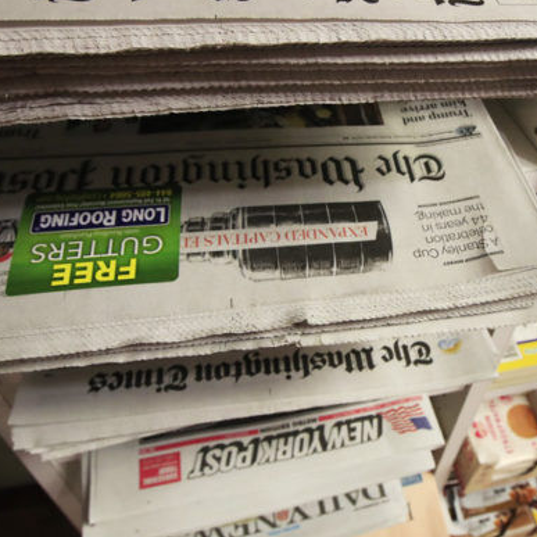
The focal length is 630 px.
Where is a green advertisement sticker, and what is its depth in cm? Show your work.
Pixel: (96, 240)
Edge pixels: (13, 256), (179, 225)
Size in the image = sqrt((179 - 13)^2 + (256 - 225)^2) = 169 px
Physical size: about 7.6 cm
Depth = focal length * physical size / size in the image = 630 * 7.6 / 169 = 28.3 cm
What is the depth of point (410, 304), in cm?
28.2
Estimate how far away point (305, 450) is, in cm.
40.9
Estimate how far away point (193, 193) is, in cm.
29.8
